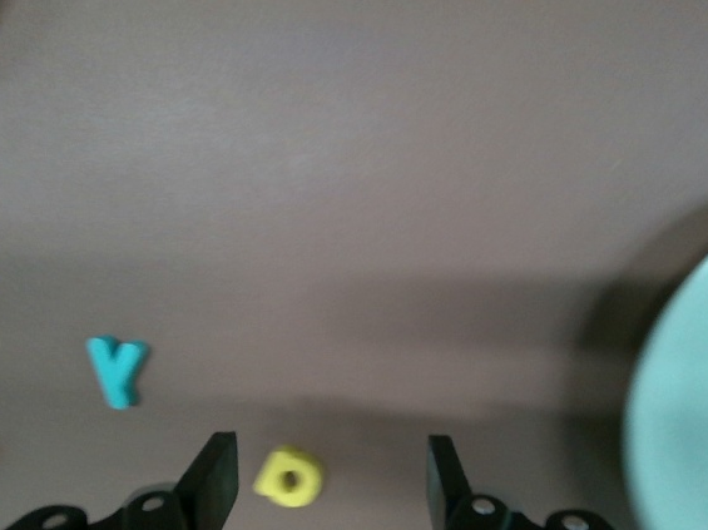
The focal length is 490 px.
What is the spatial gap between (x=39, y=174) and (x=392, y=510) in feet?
0.737

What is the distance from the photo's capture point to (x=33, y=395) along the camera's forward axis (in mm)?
237

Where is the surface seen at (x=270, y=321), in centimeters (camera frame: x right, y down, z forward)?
(-3.8, 2.6, 21.9)

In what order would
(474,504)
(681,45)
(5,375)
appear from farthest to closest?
(5,375), (681,45), (474,504)

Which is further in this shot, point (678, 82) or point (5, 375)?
point (5, 375)

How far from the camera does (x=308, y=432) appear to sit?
0.223 meters

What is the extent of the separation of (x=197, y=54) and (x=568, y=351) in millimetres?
204

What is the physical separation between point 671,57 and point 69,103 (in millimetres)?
253

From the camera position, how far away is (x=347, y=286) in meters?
0.213

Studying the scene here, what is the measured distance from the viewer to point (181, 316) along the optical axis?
0.224 meters

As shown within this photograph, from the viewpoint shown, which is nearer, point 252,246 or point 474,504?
point 474,504

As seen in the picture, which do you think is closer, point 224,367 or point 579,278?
point 579,278

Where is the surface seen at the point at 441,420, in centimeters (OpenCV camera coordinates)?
(4.0, 7.0, 21.5)

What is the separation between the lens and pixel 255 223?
21.5cm

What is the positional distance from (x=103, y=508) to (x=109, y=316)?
0.325ft

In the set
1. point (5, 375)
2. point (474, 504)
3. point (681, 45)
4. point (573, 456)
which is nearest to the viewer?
point (474, 504)

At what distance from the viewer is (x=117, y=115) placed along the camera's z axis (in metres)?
0.217

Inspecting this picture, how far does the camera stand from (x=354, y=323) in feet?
0.705

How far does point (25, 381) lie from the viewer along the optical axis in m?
0.236

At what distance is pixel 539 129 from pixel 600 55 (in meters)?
0.036

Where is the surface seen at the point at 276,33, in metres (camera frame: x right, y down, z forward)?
(-0.032, -0.097, 0.205)

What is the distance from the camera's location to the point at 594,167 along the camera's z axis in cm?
19.7

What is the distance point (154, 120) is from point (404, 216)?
4.58 inches
